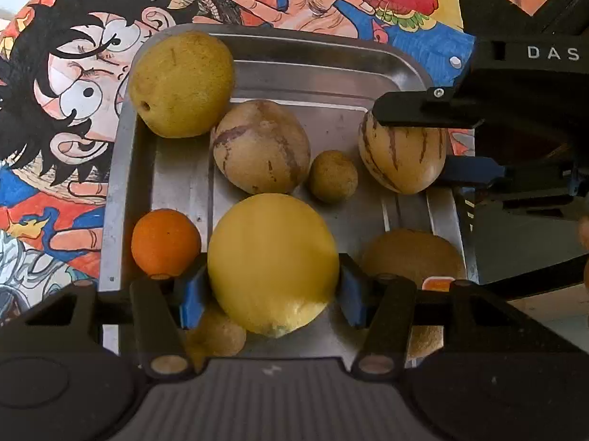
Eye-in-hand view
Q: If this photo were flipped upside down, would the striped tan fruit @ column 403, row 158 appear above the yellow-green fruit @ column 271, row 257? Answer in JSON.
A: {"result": "no"}
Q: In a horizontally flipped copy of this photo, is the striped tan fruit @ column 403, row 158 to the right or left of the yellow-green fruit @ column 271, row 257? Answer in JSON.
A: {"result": "left"}
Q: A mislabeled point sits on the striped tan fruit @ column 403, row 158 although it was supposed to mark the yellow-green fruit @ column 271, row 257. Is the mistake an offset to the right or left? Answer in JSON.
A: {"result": "right"}
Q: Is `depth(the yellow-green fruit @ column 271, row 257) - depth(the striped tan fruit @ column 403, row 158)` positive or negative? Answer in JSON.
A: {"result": "negative"}
